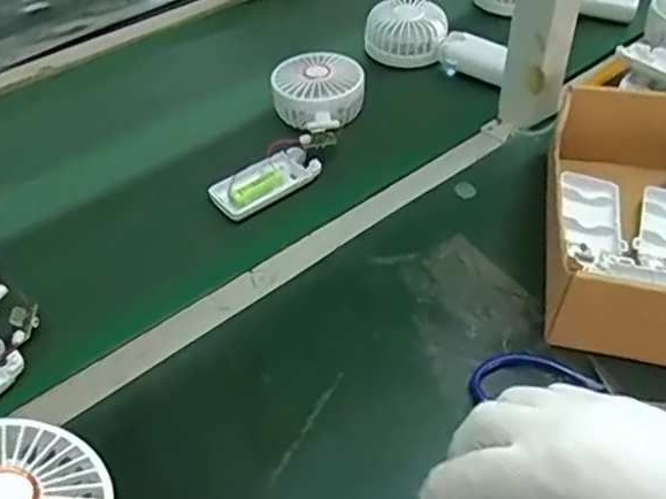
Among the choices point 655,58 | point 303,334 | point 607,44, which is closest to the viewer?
point 303,334

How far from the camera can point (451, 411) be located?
1.339 ft

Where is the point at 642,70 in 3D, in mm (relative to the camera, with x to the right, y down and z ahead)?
(286, -166, 623)

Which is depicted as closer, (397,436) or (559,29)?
(397,436)

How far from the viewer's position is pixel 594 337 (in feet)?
1.419

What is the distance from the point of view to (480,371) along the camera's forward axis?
420 millimetres

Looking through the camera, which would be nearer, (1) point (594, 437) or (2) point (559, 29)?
(1) point (594, 437)

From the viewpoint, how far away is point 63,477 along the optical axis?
11.63 inches

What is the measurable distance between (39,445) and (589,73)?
587mm

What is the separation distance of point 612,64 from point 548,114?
0.352 feet

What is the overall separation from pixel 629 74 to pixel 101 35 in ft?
1.847

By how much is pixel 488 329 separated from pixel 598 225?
129 mm

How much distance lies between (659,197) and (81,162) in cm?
55.1

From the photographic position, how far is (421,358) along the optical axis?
1.433 ft

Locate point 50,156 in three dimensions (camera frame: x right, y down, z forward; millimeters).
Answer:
(-292, -96, 683)

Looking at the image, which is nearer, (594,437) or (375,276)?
(594,437)

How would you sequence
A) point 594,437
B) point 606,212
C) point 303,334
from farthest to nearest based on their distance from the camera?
point 606,212 → point 303,334 → point 594,437

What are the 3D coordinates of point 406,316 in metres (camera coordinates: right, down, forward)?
(0.051, 0.046, 0.460)

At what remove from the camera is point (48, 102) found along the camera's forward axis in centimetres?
69.0

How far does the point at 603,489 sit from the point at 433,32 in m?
0.519

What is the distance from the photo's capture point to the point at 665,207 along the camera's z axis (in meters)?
0.518

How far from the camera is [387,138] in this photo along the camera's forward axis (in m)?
0.632

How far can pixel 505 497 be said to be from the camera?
1.045 feet
